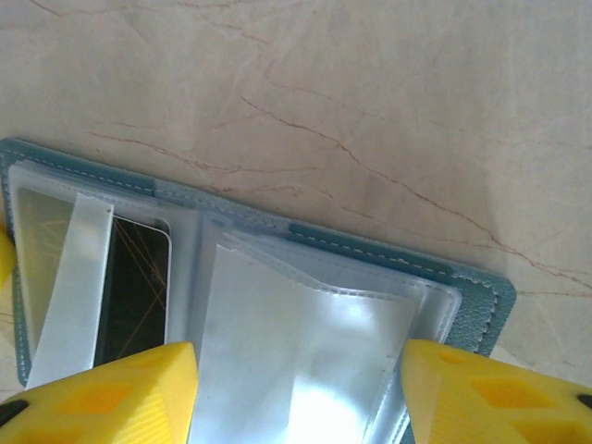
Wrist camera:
### From the camera's perspective, if the gripper moves sideways to knock the black card located at 133,288 aside, is the gripper side closest to the black card located at 133,288 its left or right?
left

### Would a rightward sideways sweep of the gripper, in the camera's view, be the direction that could clip the black card located at 133,288?
no

